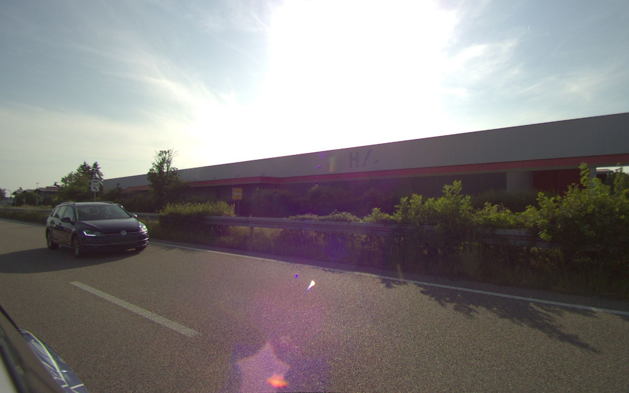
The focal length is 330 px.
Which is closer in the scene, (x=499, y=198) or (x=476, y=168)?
(x=499, y=198)

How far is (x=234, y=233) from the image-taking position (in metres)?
11.7

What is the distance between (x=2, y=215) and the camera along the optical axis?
106ft

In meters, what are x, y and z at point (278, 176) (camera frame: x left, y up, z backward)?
(5.19, 3.13, -53.99)

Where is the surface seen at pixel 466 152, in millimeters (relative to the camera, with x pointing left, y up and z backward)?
(-17136, 4513, -35607)

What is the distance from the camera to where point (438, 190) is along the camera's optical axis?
3758cm

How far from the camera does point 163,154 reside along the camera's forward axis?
60372 millimetres

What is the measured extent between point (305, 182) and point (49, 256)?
138 ft

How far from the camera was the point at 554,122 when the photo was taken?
30736mm

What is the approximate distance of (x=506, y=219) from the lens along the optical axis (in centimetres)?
629

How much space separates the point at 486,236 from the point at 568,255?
50.8 inches

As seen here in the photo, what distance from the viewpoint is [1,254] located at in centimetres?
957

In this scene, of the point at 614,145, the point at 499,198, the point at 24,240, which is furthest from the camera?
the point at 614,145

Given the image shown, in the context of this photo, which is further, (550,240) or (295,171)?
(295,171)

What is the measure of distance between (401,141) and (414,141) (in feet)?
5.05

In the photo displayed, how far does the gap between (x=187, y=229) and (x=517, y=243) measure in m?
10.9

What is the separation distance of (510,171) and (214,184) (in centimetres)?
4517

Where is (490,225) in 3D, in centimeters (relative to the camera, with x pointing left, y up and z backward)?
(-352, -57, -636)

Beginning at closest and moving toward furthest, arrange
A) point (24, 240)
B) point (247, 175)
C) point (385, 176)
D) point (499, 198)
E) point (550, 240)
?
point (550, 240), point (24, 240), point (499, 198), point (385, 176), point (247, 175)

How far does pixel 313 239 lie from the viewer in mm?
9700

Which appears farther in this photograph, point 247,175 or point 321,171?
point 247,175

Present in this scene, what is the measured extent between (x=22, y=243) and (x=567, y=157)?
129 feet

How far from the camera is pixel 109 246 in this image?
35.8 ft
